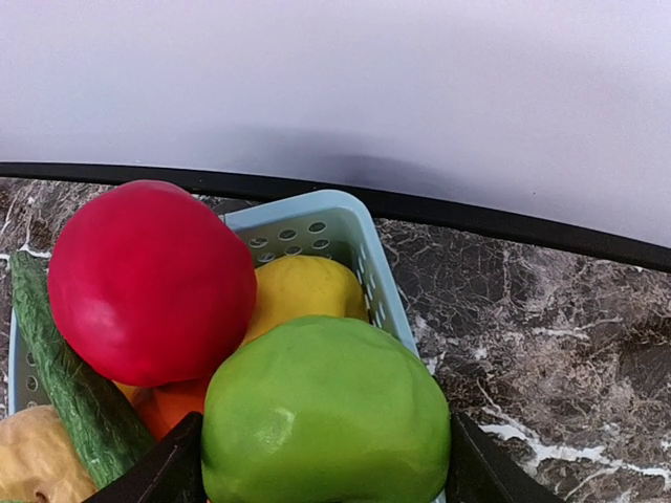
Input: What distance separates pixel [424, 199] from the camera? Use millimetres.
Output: approx. 272 millimetres
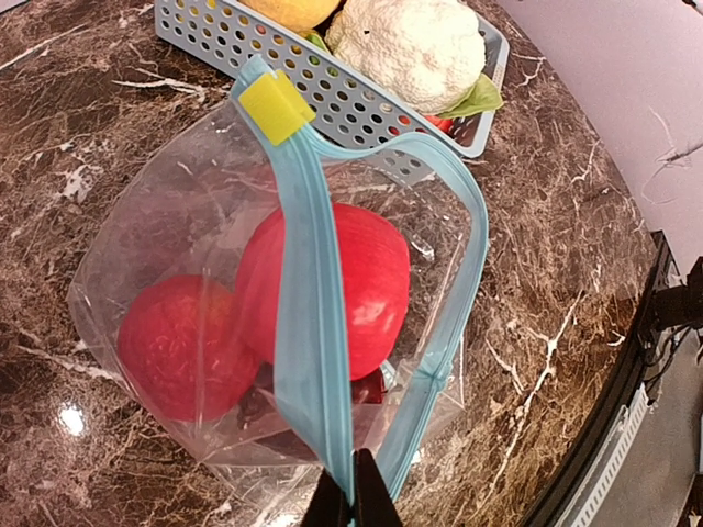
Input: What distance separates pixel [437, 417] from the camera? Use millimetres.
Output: approx. 277 millimetres
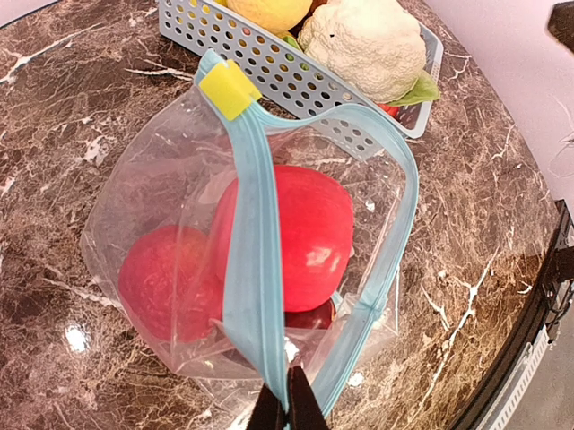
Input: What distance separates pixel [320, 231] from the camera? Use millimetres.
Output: approx. 137 millimetres
